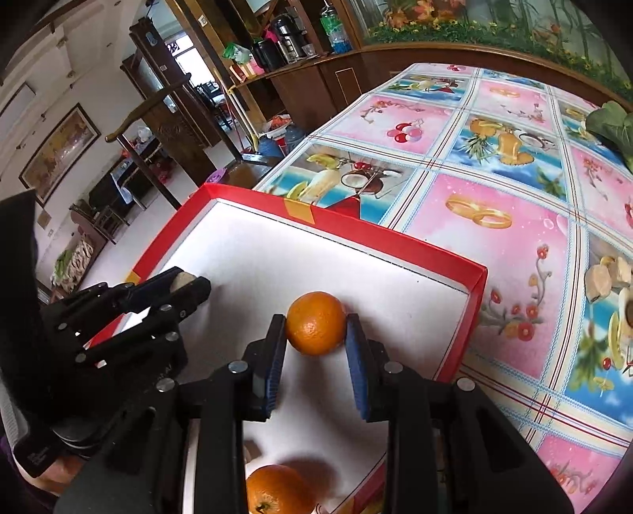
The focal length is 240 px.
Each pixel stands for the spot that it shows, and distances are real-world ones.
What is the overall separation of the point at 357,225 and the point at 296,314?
0.06 metres

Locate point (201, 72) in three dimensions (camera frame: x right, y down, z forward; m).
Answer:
(-1.688, -2.805, 2.539)

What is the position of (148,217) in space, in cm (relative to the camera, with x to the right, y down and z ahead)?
(-213.6, -56.0, 259.9)

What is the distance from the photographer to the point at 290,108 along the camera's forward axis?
1409 mm

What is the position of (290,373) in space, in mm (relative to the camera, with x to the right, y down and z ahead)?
(-13, 63, 126)

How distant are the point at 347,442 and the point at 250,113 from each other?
219.7cm

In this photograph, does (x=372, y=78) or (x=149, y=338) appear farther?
(x=372, y=78)

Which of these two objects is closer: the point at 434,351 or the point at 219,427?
the point at 219,427

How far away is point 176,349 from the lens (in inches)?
3.84

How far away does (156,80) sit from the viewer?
2563 mm

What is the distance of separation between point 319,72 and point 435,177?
126.4 centimetres

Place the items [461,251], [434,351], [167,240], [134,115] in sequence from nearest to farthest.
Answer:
[434,351] → [461,251] → [167,240] → [134,115]

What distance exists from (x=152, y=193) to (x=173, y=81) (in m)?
1.80

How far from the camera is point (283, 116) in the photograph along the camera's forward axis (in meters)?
1.61

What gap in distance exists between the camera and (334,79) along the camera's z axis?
106.1 centimetres

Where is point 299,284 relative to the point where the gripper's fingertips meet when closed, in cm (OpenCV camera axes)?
(-1.0, -2.1, 2.8)

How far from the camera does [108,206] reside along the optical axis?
2.69 metres

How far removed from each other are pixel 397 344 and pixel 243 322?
0.320 feet

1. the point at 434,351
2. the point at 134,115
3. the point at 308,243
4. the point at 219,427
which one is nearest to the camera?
the point at 219,427

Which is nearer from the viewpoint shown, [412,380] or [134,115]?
[412,380]

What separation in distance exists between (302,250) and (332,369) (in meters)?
0.08

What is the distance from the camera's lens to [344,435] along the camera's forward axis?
9.9 centimetres

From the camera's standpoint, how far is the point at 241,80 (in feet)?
4.61

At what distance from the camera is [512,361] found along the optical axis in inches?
3.52

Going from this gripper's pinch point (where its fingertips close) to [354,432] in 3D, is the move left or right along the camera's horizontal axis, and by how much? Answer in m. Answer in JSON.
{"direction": "right", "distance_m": 0.019}

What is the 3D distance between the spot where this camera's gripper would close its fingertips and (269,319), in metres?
0.04

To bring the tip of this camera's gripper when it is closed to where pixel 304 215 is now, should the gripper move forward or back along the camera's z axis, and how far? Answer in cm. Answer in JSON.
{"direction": "forward", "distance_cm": 3.8}
